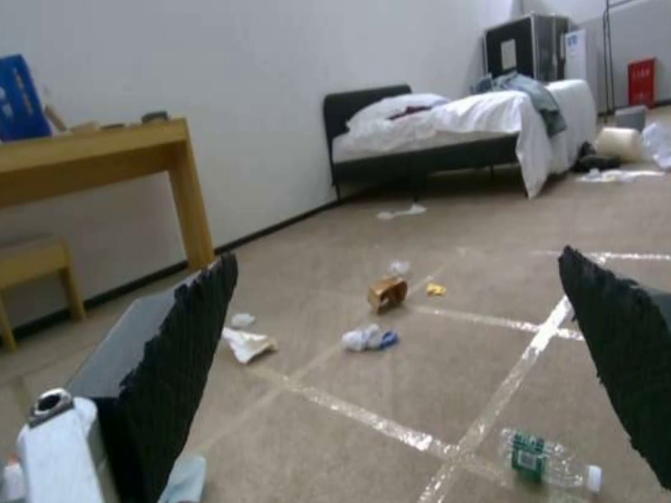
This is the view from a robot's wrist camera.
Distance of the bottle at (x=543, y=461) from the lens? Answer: Roughly 73.8 centimeters.
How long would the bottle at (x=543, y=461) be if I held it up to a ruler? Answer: Roughly 19.8 centimeters.
